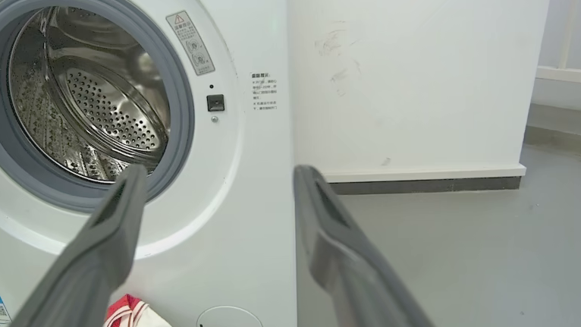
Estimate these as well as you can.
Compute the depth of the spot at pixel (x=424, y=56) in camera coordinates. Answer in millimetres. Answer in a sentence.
The depth of the spot at pixel (x=424, y=56) is 1049 mm.
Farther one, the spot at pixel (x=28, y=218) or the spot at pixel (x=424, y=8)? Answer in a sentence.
Between the spot at pixel (x=28, y=218) and the spot at pixel (x=424, y=8), the more distant from the lens is the spot at pixel (x=424, y=8).
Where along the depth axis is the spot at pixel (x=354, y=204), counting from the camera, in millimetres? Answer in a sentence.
The depth of the spot at pixel (x=354, y=204) is 1167 mm.
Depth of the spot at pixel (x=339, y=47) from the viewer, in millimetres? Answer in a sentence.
The spot at pixel (x=339, y=47) appears at a camera distance of 1031 mm.
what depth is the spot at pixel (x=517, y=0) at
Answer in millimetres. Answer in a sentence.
The range from the camera to the spot at pixel (x=517, y=0) is 1001 mm.
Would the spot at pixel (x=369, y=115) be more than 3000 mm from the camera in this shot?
no
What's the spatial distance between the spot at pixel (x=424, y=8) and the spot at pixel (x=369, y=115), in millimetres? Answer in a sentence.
Between the spot at pixel (x=424, y=8) and the spot at pixel (x=369, y=115), the distance is 298 mm.
